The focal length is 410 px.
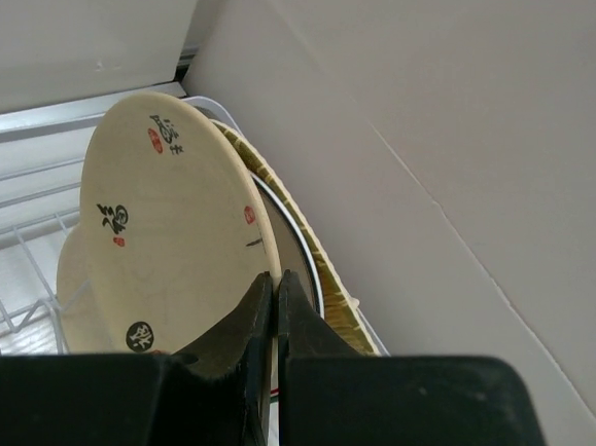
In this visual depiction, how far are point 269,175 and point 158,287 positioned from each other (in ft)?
0.299

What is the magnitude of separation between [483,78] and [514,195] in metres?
0.097

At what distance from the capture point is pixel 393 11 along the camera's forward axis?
0.331 meters

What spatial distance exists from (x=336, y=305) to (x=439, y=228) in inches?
7.13

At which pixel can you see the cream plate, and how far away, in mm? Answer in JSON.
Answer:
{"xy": [163, 227], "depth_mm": 188}

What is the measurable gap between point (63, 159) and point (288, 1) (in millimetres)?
265

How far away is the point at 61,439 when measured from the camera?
0.096 feet

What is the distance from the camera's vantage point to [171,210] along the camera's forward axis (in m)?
0.182

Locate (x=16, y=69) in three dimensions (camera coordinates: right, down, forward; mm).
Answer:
(-251, -138, 359)

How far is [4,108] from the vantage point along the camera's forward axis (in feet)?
1.244

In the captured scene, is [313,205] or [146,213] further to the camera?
[313,205]

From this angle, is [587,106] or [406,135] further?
[406,135]

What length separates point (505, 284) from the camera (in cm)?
36.6

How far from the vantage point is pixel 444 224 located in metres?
0.380

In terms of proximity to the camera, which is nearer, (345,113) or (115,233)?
(115,233)

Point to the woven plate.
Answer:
[313,244]

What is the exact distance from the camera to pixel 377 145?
0.390 metres

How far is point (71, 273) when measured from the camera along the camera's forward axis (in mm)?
271

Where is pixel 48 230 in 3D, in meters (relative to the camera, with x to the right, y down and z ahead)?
(-0.215, 0.007, 0.346)
